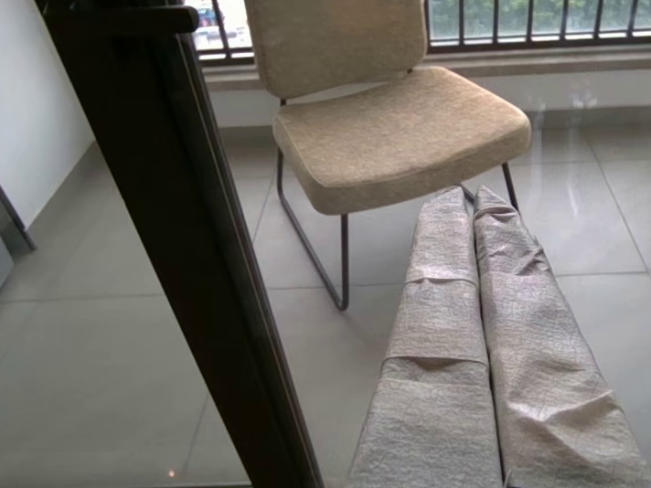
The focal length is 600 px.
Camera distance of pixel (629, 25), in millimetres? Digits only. 2046
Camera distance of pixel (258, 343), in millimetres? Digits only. 794
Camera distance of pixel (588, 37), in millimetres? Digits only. 2085
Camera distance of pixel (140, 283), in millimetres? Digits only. 1864
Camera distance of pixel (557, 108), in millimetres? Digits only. 2168
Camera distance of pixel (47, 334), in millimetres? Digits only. 1774
